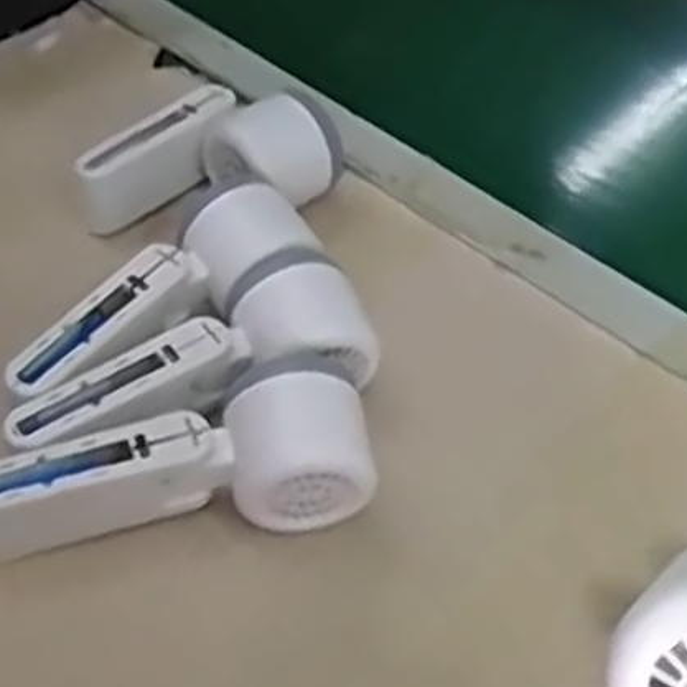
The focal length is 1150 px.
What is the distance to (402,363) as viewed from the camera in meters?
0.554

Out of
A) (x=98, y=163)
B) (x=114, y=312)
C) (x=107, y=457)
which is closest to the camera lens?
(x=107, y=457)

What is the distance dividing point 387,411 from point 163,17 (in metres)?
0.309

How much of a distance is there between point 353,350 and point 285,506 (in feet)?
0.251

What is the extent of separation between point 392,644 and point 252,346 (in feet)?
0.453

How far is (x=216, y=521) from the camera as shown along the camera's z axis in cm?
47.7

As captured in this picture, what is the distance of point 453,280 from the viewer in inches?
23.43

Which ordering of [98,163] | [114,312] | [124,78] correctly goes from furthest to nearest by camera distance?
[124,78], [98,163], [114,312]

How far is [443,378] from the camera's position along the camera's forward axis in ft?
1.815

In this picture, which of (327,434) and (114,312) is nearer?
(327,434)

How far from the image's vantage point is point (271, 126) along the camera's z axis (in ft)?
1.883

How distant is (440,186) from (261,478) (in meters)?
0.248

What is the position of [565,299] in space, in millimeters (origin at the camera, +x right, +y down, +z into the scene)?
(113, -23, 594)

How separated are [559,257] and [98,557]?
0.292 metres

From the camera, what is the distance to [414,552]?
1.572ft

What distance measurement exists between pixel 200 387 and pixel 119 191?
0.433 feet

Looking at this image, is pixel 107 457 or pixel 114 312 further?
pixel 114 312

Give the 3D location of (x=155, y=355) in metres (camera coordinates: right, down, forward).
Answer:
(-0.080, 0.005, 0.489)

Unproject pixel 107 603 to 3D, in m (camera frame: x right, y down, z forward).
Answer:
(-0.091, 0.100, 0.446)

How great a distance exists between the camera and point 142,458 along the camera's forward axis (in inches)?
17.76

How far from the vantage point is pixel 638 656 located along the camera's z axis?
27.6cm

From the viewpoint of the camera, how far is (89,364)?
48.1cm

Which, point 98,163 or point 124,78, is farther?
point 124,78
